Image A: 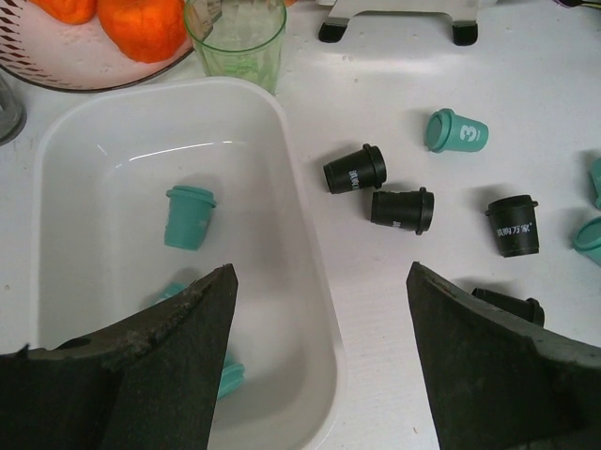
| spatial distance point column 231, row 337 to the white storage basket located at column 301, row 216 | 10.0 centimeters |
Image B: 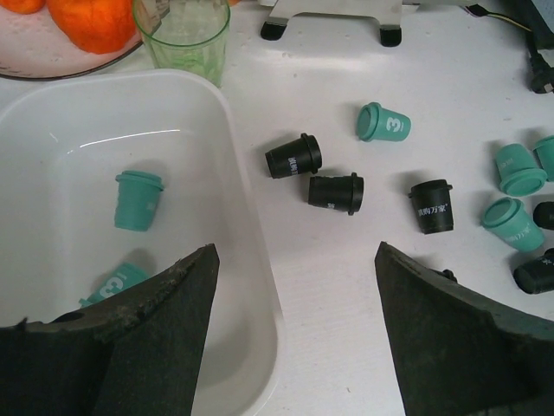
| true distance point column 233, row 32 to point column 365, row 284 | 28.4 centimeters |
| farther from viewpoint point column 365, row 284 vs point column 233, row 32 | point column 233, row 32 |
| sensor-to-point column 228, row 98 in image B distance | 32.4 centimeters |
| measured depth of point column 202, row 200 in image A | 26.2 centimeters |
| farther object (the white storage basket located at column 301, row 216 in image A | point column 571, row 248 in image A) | point column 571, row 248 in image A |
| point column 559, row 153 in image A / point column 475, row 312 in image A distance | 30.7 centimeters |
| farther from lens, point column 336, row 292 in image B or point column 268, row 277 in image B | point column 336, row 292 in image B |
